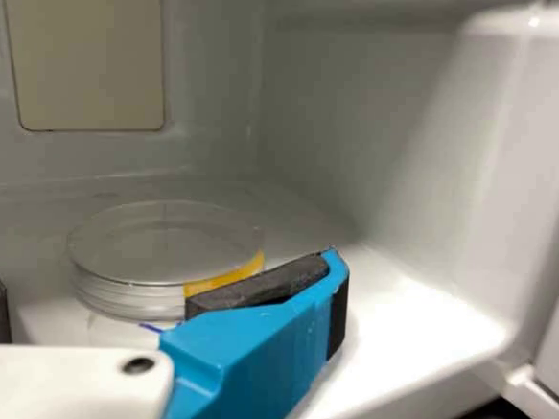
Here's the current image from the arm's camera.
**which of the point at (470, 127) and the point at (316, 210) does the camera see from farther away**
point at (316, 210)

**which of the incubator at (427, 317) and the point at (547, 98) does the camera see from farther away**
incubator at (427, 317)

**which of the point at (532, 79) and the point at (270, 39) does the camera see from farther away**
point at (270, 39)

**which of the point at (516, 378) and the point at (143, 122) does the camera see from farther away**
point at (143, 122)

